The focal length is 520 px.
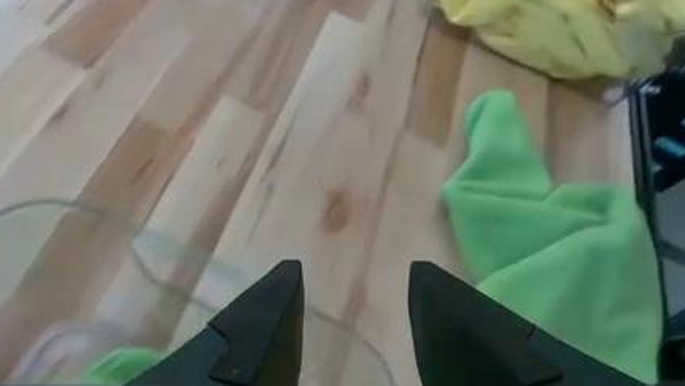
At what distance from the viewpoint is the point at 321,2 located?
0.470 meters

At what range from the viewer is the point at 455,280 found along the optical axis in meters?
0.095

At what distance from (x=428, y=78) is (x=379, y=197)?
0.145 metres

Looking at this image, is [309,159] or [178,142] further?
[309,159]

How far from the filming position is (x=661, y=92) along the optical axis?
67.2 cm

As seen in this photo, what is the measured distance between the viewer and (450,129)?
0.440m

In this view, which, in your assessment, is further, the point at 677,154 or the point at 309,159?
the point at 677,154

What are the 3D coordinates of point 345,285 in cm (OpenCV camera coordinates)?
(0.2, 5.9, 33.2)

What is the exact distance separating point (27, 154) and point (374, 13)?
32.2 centimetres

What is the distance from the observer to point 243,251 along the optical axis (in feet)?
1.051

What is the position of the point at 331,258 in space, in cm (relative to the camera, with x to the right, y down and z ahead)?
(-0.8, 4.3, 33.9)

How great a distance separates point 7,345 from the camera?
0.250 m

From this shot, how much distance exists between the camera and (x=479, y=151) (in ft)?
1.314

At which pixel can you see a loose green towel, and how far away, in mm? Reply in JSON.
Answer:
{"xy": [566, 240], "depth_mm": 349}

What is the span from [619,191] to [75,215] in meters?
0.389

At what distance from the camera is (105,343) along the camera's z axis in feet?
0.875

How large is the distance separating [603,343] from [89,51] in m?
0.408

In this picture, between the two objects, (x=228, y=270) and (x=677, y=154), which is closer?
(x=228, y=270)
